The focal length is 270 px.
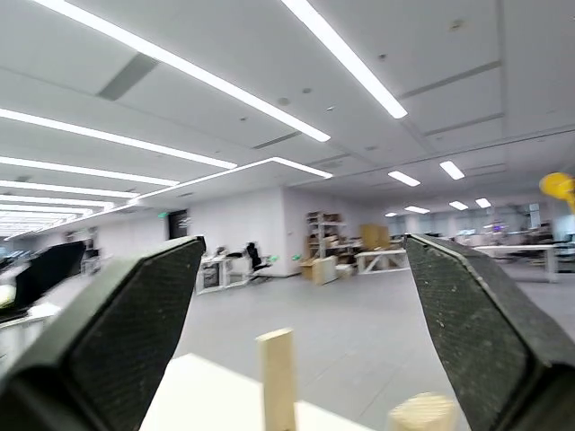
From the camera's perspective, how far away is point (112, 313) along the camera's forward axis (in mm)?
54

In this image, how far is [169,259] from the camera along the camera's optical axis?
7.5 centimetres

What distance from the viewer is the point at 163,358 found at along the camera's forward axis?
73 millimetres

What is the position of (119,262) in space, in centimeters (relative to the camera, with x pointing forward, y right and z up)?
(6.6, -4.3, -0.8)

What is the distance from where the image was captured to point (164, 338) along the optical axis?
7.4cm

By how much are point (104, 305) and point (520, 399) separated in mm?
83

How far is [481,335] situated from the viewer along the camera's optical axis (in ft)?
0.200

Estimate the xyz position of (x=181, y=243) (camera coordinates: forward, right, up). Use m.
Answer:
(0.084, -0.036, -0.005)

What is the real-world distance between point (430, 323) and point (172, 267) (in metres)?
0.077

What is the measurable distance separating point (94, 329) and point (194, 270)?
0.043 m

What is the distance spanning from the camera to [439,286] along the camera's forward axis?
76mm

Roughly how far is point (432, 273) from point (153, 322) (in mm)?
77

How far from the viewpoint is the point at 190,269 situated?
89 mm

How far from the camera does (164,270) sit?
0.073m

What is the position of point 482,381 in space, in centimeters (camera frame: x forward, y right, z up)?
(6.2, 4.2, -3.5)

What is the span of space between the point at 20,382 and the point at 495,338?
0.087m

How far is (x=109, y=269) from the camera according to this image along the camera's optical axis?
0.209 ft

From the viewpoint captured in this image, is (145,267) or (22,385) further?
(145,267)
